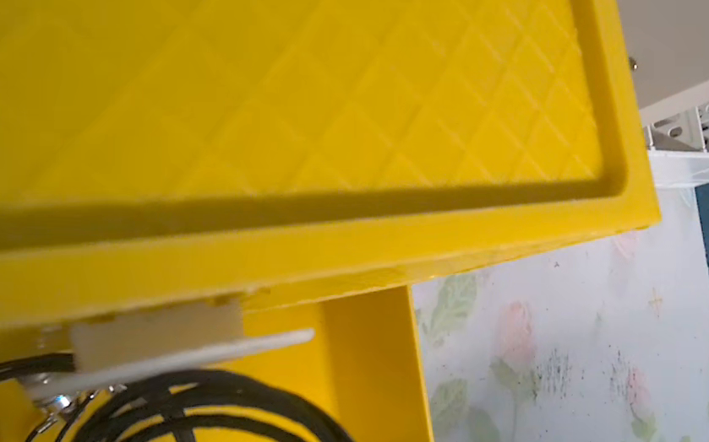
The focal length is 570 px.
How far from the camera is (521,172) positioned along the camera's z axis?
9.6cm

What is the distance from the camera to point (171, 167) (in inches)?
2.59

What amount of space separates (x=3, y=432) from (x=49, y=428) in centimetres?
1.1

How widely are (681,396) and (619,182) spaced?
0.505 metres

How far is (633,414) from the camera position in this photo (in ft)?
1.506

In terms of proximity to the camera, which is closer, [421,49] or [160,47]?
[160,47]

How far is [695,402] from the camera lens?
0.518 metres

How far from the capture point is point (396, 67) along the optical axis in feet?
0.283

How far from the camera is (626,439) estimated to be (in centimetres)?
44.7

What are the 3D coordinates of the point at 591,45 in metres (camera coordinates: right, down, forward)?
(0.048, -0.033, 0.113)

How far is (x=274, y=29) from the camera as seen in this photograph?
0.076m

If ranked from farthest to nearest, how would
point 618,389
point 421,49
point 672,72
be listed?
point 618,389, point 672,72, point 421,49

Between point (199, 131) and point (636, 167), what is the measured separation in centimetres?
8.6

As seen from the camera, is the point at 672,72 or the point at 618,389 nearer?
the point at 672,72

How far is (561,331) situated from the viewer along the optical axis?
0.428 m

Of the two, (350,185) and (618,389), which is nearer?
(350,185)

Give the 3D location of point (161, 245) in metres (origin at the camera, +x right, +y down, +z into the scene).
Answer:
(-0.020, 0.003, 0.063)

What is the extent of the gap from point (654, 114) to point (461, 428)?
222mm

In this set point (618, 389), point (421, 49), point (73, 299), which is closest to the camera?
point (73, 299)

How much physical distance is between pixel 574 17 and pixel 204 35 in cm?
7.8

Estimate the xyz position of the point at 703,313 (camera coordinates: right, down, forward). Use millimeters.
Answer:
(369, 93, 557)

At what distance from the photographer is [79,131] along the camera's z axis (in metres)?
0.062

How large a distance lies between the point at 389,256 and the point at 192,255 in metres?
0.026
